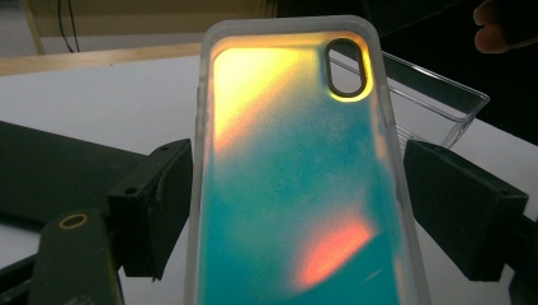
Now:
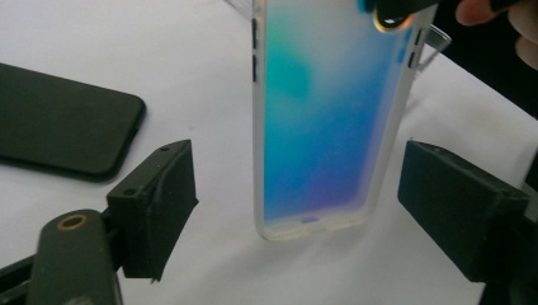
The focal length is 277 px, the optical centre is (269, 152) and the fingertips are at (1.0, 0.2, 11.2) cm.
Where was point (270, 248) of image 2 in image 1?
out of view
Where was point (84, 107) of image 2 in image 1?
[105, 169]
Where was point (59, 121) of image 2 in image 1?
[77, 181]
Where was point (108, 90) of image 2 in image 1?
[132, 154]
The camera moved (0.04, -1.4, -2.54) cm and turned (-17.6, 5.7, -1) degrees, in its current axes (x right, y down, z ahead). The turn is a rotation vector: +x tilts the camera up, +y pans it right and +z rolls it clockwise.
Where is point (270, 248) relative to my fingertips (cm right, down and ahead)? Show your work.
Match in image 1: out of view, so can't triangulate
Depth ≈ 19.1 cm
Right of the camera = (x - centre x) * depth / focal length = (270 - 269) * 19.1 / 277 = 0.1 cm
Down from the camera = (y - centre y) * depth / focal length = (248 - 152) * 19.1 / 277 = 6.6 cm
Offset = (right, down, depth) - fingertips = (0.1, 6.6, 19.1) - (1.0, 0.2, 11.2) = (-0.9, 6.4, 7.9) cm
Would the fingertips close on that exact spot? no
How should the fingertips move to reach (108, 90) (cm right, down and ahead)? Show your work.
Match in image 1: (132, 154)
Lens distortion: small
Without the rotation = (132, 154) rotated by (17.6, -5.7, 1) degrees = (88, 61)
Parallax in y = 61 - 90 = -29 px
Pixels from centre = 61 - 152 = -91 px
Depth = (focal length * move down - pixels from centre * move ahead) / parallax = (277 * (-1.4) - (-91) * (-2.54)) / (-29) = (-387.8 - 231.14) / (-29) = -618.94 / (-29) = 21.3 cm
Right of the camera = (x - centre x) * depth / focal length = (108 - 269) * 21.3 / 277 = -12.4 cm
Down from the camera = (y - centre y) * depth / focal length = (90 - 152) * 21.3 / 277 = -4.8 cm
Offset = (right, down, depth) - fingertips = (-12.4, -4.8, 21.3) - (1.0, 0.2, 11.2) = (-13.4, -5.0, 10.1) cm
Would the fingertips close on that exact spot? no
